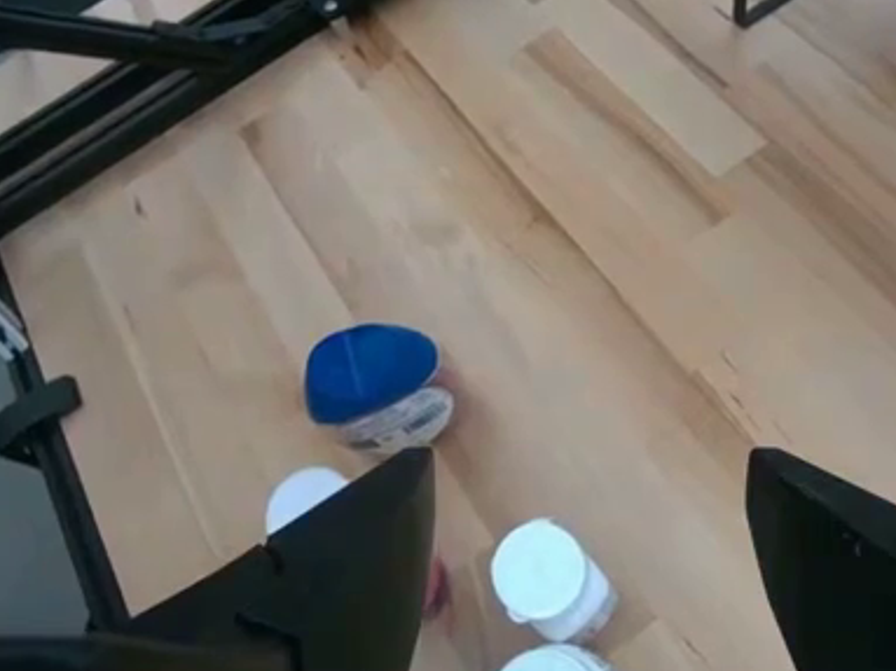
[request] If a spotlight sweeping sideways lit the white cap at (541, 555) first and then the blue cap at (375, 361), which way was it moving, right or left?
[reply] left
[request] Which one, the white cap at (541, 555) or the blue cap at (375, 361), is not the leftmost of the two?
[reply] the white cap
